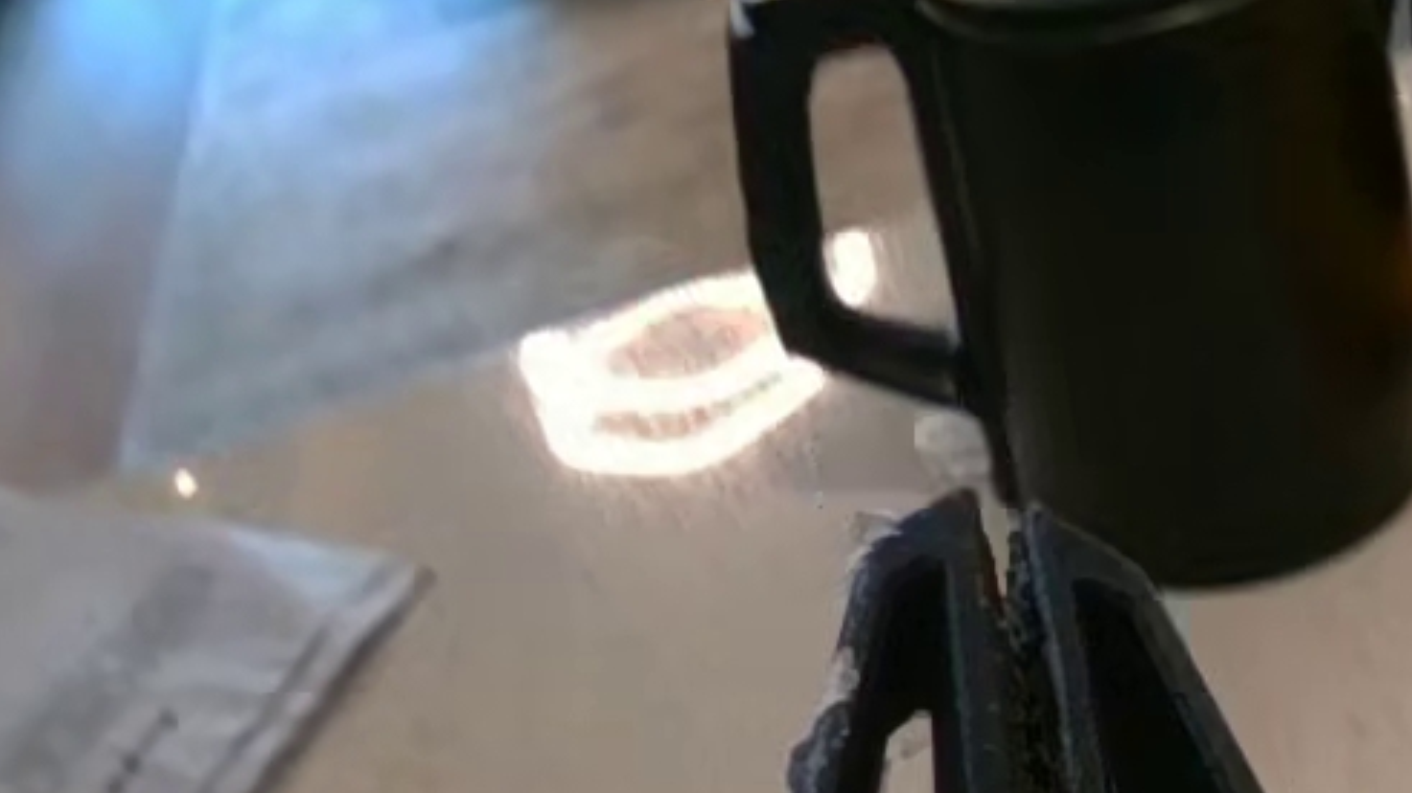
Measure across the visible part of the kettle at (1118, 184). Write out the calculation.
True size ~ 18.3 cm
Endpoints: (739, 191), (1409, 180)
Size in the image = sqrt((1409 - 739)**2 + (191 - 180)**2) = 670 px
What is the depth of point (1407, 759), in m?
0.50
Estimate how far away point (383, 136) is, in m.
2.82
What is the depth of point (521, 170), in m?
2.62
